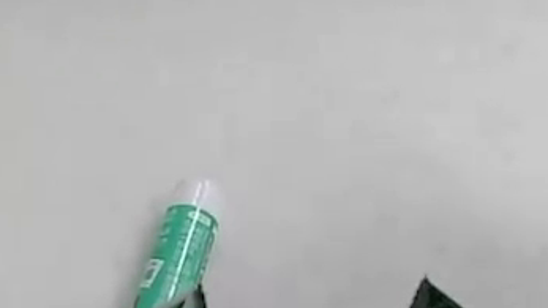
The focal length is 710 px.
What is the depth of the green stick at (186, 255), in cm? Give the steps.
True span: about 1.9 cm
Opposite edges: (154, 244), (208, 263)
Span in pixels = sqrt((208 - 154)^2 + (263 - 244)^2) = 57 px
Depth = focal length * true span / span in pixels = 710 * 1.9 / 57 = 23.7 cm
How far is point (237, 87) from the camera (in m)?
0.30
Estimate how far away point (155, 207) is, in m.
0.27
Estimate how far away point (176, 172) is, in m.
0.28
